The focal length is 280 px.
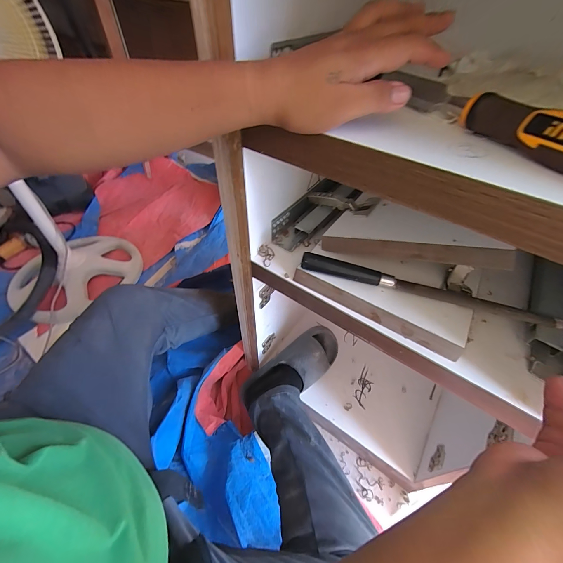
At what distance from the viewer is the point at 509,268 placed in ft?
0.933

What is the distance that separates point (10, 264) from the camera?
108.3 centimetres

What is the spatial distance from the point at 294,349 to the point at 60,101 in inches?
23.53

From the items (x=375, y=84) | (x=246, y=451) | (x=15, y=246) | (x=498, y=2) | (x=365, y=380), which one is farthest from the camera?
(x=15, y=246)

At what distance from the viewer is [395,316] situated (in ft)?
1.158

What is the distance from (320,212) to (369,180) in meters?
0.242

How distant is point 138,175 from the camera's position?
4.704 feet

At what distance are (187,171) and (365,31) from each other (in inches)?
55.78

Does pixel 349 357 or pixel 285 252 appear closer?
pixel 285 252

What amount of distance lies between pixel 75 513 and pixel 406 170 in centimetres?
36.9

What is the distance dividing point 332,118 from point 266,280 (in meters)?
0.269

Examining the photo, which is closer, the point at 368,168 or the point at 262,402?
the point at 368,168

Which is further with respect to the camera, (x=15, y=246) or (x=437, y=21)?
(x=15, y=246)

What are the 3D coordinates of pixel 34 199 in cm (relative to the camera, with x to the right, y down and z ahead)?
(-74.2, -24.9, 83.9)

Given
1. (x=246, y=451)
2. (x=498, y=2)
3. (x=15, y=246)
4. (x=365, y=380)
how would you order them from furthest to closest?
(x=15, y=246)
(x=365, y=380)
(x=246, y=451)
(x=498, y=2)

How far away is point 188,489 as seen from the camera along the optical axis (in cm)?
43.4

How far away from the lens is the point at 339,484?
45.6 centimetres

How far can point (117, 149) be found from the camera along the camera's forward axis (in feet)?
0.801

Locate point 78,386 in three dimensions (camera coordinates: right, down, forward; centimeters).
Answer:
(-34.3, 17.7, 47.7)

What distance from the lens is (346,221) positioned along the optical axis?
0.437 metres

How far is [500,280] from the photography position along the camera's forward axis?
41.3 cm

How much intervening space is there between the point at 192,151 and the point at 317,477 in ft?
5.812

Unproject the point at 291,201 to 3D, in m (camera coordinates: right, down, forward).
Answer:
(0.017, -0.133, 0.457)
